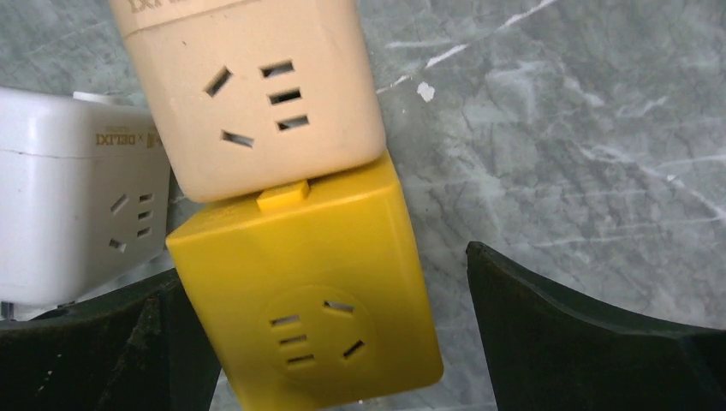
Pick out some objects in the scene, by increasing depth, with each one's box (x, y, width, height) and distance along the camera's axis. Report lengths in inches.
beige power socket cube: [110, 0, 275, 202]; 3.5 in
white power socket cube: [0, 88, 170, 218]; 4.0 in

